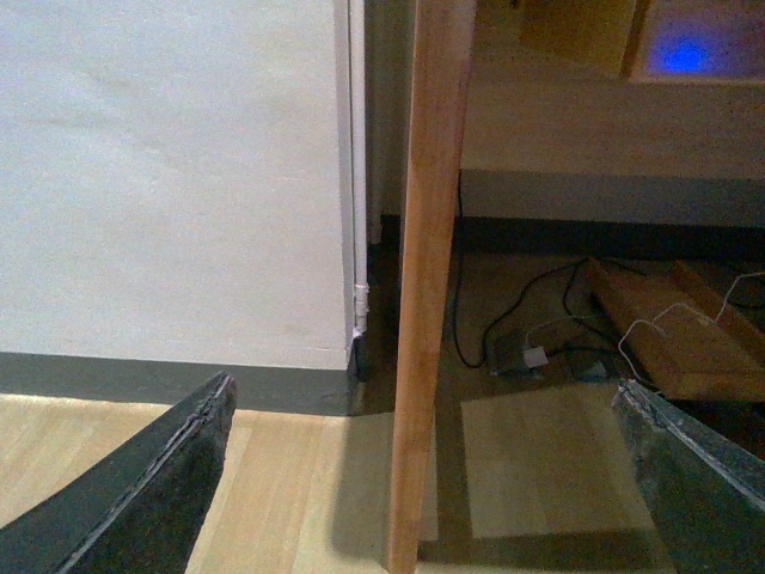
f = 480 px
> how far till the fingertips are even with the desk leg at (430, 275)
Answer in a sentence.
The fingertips would come level with the desk leg at (430, 275) after a forward move of 10.8 in.
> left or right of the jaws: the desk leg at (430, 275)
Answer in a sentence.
Compared with the jaws, the desk leg at (430, 275) is off to the right.
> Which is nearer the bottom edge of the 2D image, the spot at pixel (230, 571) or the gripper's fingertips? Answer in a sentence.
The spot at pixel (230, 571) is closer to the bottom edge than the gripper's fingertips.
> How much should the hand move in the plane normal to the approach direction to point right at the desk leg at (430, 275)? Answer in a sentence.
The in-plane displacement from the gripper axis to the desk leg at (430, 275) amounts to 1.3 in right and 4.6 in down.
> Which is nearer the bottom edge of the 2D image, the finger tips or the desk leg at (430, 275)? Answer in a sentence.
The finger tips are nearer the bottom of the 2D image than the desk leg at (430, 275).
